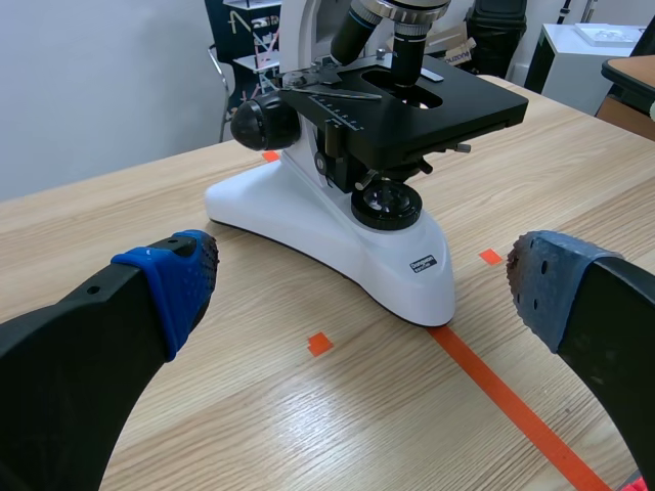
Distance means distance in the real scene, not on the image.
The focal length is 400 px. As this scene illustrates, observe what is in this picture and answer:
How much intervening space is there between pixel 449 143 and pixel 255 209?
220 mm

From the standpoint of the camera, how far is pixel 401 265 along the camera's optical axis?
0.343 meters

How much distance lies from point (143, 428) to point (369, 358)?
18.3 cm

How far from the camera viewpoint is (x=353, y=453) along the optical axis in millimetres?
286

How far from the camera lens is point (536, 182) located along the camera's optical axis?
0.540 m

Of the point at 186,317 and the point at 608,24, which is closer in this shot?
the point at 186,317

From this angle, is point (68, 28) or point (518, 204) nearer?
point (518, 204)

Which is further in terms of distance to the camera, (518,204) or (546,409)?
(518,204)

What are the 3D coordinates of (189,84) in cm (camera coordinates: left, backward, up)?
(50.1, -141.8, 59.9)

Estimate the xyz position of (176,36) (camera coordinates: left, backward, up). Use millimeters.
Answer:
(508, -1311, 714)

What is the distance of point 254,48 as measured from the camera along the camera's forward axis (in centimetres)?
128.1

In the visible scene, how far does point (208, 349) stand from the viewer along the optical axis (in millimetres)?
348

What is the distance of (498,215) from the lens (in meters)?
0.487

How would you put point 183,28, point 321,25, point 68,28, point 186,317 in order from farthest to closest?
point 183,28 > point 68,28 > point 321,25 > point 186,317

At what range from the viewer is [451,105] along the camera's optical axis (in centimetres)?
27.7

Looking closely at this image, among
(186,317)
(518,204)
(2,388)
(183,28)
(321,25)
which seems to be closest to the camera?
(2,388)

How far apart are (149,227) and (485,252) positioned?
38.2 cm

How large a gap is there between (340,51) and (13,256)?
1.335ft

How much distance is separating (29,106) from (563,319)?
1.505 m

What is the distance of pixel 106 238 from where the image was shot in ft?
1.481

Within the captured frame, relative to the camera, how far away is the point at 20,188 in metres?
1.267

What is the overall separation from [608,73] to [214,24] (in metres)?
1.066

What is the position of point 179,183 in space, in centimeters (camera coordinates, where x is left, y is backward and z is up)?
(20.1, -53.3, 9.2)
